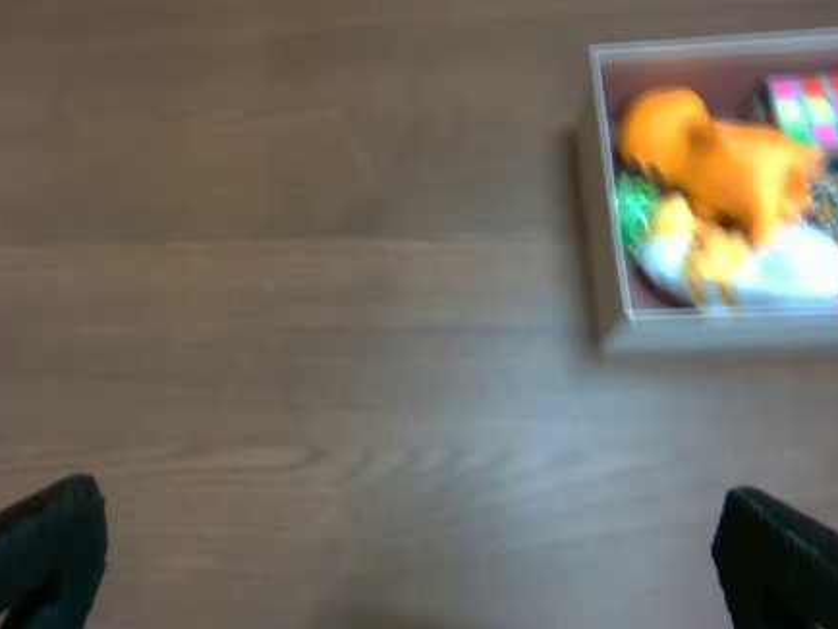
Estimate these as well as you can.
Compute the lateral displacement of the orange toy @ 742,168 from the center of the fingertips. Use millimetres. 210mm right
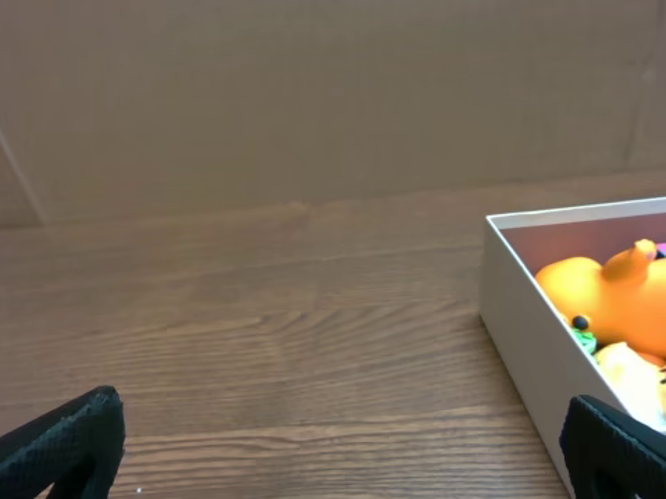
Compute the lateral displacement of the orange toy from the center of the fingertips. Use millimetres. 191mm right
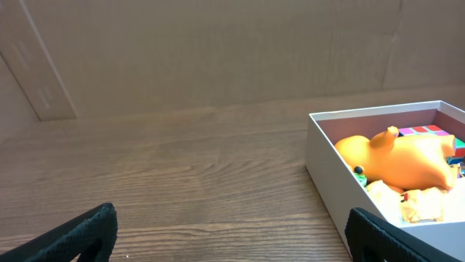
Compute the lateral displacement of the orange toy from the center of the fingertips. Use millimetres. 193mm right
